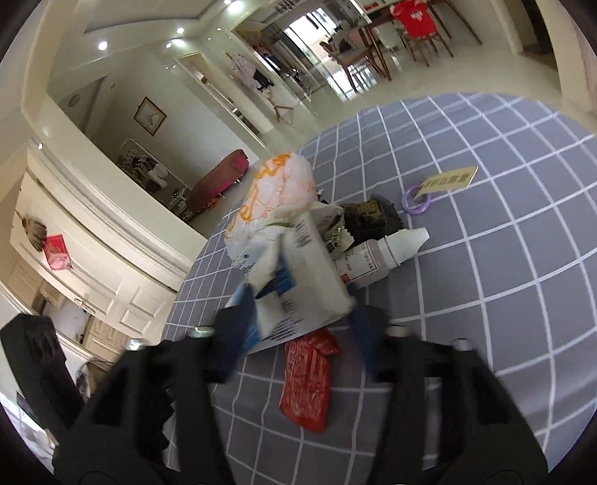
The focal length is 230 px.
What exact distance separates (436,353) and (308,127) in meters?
2.888

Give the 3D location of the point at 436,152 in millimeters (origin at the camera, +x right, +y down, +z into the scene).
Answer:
(100, -58, 142)

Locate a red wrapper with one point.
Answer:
(308, 380)

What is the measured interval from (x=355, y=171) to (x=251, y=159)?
3097 millimetres

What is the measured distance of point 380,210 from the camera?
5.34 inches

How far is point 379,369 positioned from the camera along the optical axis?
0.205 ft

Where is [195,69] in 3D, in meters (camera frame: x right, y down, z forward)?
(-1.712, -2.636, 2.785)

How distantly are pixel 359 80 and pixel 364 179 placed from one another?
3266mm

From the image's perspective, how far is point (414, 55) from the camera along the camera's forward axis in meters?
2.089

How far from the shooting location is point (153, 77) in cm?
208.1

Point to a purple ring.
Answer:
(427,205)

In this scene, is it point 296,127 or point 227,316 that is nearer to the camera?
point 227,316

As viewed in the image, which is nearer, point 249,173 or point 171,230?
point 171,230

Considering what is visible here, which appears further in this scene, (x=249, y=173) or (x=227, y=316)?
(x=249, y=173)

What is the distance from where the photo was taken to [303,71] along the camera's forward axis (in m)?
4.108

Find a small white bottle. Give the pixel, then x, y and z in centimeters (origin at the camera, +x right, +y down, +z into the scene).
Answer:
(380, 252), at (4.3, 1.1, 11.8)

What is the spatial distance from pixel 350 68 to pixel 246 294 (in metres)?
3.304

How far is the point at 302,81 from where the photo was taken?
13.459 feet

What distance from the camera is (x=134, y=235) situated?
55.60 inches

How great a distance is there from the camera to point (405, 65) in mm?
2067
